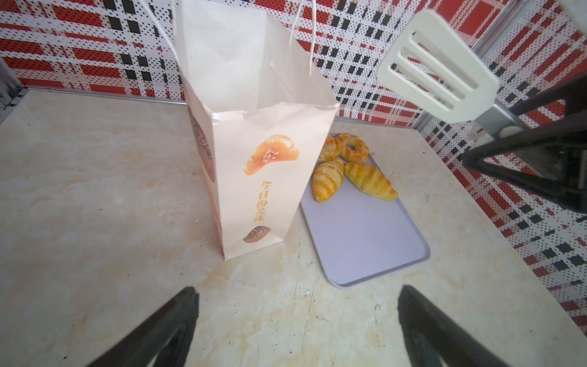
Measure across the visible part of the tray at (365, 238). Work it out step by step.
Real size ~ 21.4 cm
Edge pixels: (348, 180), (380, 274)
Size in pixels = sqrt((380 - 348)**2 + (274 - 180)**2) = 99 px
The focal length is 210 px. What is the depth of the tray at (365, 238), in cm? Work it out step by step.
Depth = focal length * real size / size in pixels = 210 * 21.4 / 99 = 45.4 cm
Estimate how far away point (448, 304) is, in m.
0.402
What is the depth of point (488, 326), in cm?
39.7
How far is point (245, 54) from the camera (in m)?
0.314
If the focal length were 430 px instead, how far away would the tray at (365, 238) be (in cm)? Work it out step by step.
Depth = focal length * real size / size in pixels = 430 * 21.4 / 99 = 92.9 cm
